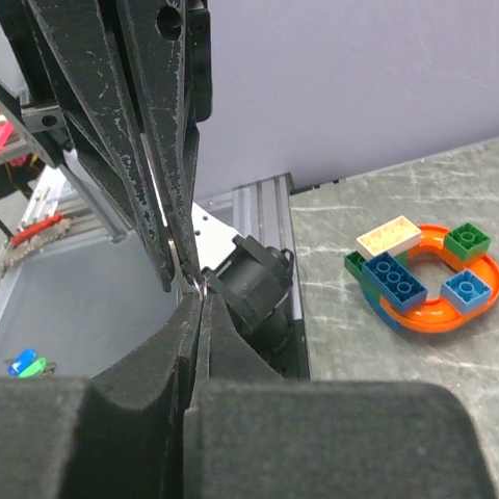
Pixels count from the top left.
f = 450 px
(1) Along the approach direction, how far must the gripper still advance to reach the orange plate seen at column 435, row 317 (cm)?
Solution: 15.6 cm
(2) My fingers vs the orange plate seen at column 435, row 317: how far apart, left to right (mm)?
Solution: Right by 220 mm
